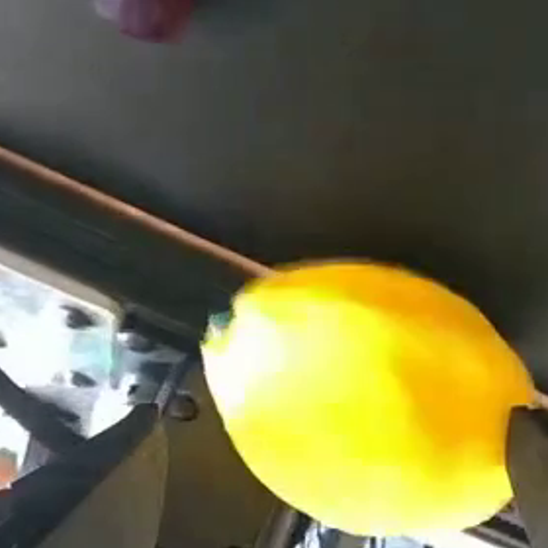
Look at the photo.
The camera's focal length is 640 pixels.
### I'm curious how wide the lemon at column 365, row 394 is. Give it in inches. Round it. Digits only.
2

